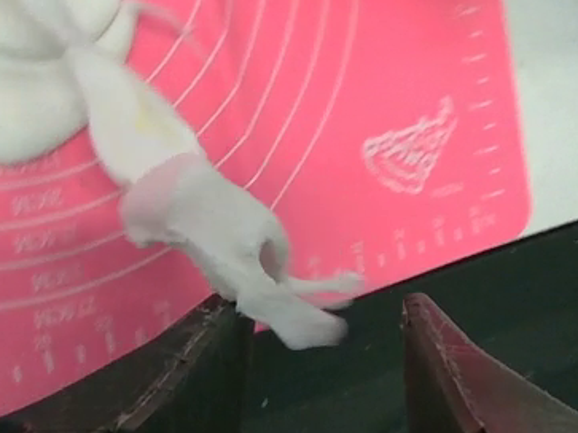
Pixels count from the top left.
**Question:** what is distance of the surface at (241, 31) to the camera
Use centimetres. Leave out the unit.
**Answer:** 24

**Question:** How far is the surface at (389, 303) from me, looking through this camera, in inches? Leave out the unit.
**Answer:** 11

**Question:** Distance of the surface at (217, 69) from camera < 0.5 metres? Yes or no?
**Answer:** Yes

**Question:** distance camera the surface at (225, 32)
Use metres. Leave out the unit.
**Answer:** 0.24

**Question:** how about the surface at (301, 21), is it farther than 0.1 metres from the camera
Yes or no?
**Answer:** Yes

